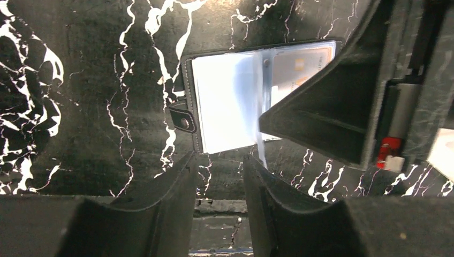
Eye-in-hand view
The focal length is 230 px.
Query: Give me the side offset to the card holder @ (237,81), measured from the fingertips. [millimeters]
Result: Best guess: 16 mm to the right.
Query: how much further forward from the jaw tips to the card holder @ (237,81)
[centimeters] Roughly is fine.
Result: Around 9 cm to go.
